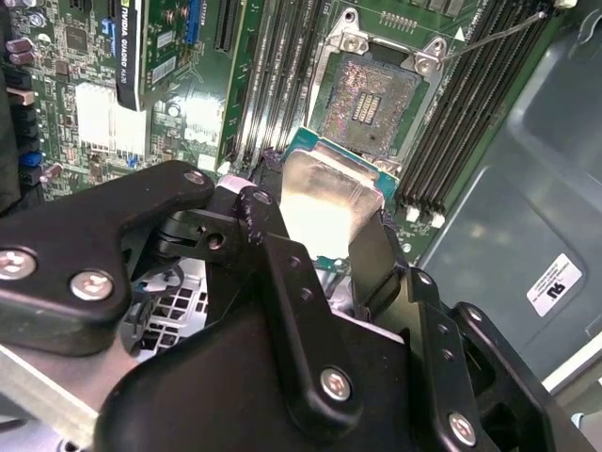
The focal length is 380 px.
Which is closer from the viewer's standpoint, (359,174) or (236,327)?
(236,327)

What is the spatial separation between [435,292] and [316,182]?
0.057 meters

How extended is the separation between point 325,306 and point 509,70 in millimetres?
220

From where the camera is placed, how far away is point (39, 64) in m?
0.230

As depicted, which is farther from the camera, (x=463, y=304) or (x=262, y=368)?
(x=463, y=304)

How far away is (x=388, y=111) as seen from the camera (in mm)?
240

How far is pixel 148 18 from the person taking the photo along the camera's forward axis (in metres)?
0.154

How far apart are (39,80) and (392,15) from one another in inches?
8.76

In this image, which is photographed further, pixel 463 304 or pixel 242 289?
pixel 463 304

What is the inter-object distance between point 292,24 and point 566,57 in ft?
0.520

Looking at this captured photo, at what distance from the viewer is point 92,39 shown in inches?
8.71

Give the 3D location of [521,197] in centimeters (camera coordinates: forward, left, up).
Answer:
(21.6, -13.0, 1.6)

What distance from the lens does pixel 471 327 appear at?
0.351ft

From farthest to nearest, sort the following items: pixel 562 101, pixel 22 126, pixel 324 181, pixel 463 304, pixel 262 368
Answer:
pixel 22 126, pixel 562 101, pixel 324 181, pixel 463 304, pixel 262 368

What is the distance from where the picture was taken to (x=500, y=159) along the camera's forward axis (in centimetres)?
24.3

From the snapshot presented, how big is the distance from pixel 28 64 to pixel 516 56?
29.9 centimetres

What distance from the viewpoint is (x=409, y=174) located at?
266mm

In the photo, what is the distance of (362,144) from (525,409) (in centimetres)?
19.3

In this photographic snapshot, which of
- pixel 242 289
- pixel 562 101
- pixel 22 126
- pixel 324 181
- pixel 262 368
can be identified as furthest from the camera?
pixel 22 126

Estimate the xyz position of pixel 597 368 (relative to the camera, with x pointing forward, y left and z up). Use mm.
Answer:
(153, -124, -60)

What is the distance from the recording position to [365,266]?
0.140 meters

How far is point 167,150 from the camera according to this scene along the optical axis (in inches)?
10.33

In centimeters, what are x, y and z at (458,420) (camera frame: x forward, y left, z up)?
(6.8, -2.9, -3.6)
